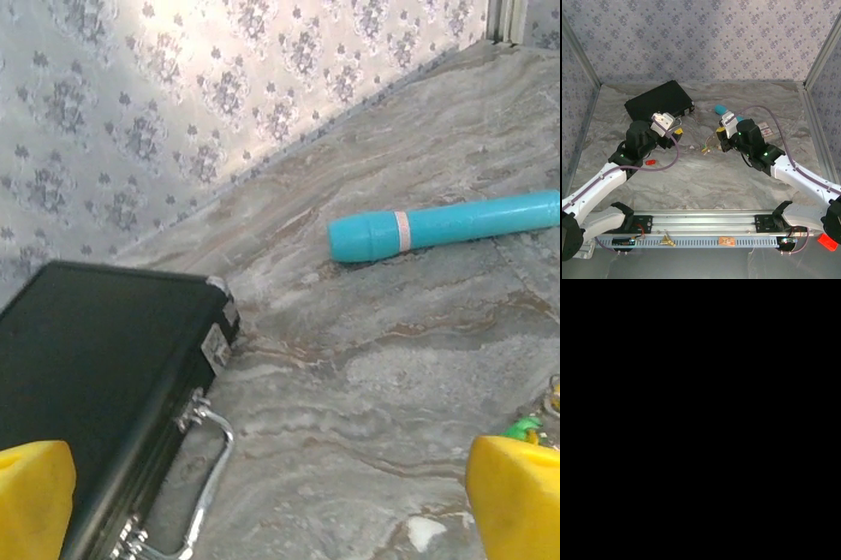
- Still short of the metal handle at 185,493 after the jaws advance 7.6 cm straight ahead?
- yes
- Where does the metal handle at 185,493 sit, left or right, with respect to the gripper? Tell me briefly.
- Left, that's it.
